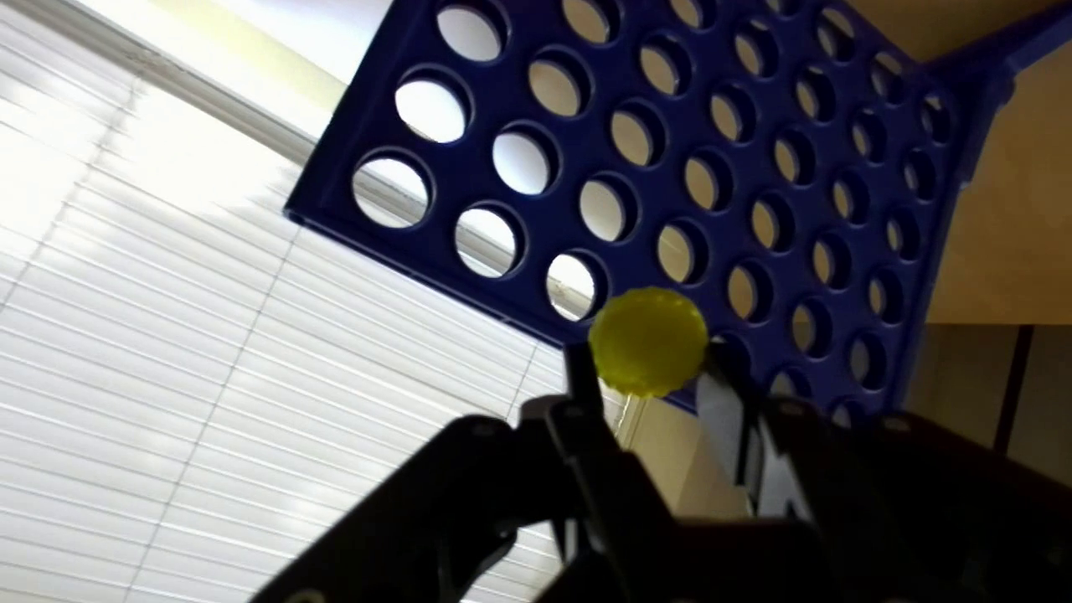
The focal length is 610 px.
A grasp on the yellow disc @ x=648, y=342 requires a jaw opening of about 1.2 inches.
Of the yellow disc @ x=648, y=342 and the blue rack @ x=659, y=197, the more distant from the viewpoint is the blue rack.
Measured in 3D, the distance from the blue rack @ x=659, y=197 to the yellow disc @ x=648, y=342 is 3.7 inches.
